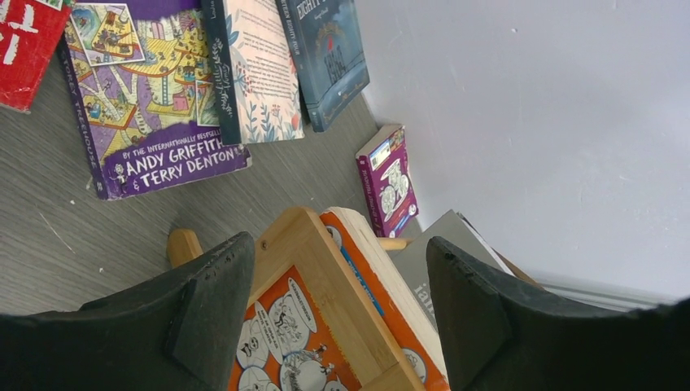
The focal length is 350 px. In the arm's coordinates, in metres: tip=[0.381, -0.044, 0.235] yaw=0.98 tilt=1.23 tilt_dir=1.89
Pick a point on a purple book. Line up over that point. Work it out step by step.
Purple book: at (133, 49)
Spot straight below the gripper: (89, 216)
Offset right in the picture ~ 0.019 m
Offset up in the picture ~ 0.123 m
Picture right, in the arm's axes = (cos(yaw), sin(yaw)) = (cos(0.98), sin(0.98)) = (0.557, 0.830)
Picture up, in the arm's axes = (-sin(yaw), cos(yaw)) = (-0.830, 0.557)
Move = offset right * picture right + offset up * picture up = 0.019 * (0.557, 0.830) + 0.123 * (-0.830, 0.557) = (-0.092, 0.084) m
Target = tip + move = (0.381, -0.044) + (-0.092, 0.084) = (0.289, 0.040) m
Distance to move = sqrt((-0.092)**2 + 0.084**2) = 0.125 m
Lined up already (within 0.02 m)? 0.125 >= 0.02, so no
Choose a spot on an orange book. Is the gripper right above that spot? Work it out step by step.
Orange book: at (399, 309)
Spot straight below the gripper: (89, 216)
Offset right in the picture ~ 0.063 m
Offset up in the picture ~ -0.049 m
Picture right, in the arm's axes = (cos(yaw), sin(yaw)) = (cos(0.98), sin(0.98)) = (0.557, 0.830)
Picture up, in the arm's axes = (-sin(yaw), cos(yaw)) = (-0.830, 0.557)
Move = offset right * picture right + offset up * picture up = 0.063 * (0.557, 0.830) + (-0.049) * (-0.830, 0.557) = (0.076, 0.025) m
Target = tip + move = (0.381, -0.044) + (0.076, 0.025) = (0.457, -0.019) m
Distance to move = sqrt(0.076**2 + 0.025**2) = 0.080 m
Lined up (within 0.02 m)? 0.080 >= 0.02, so no
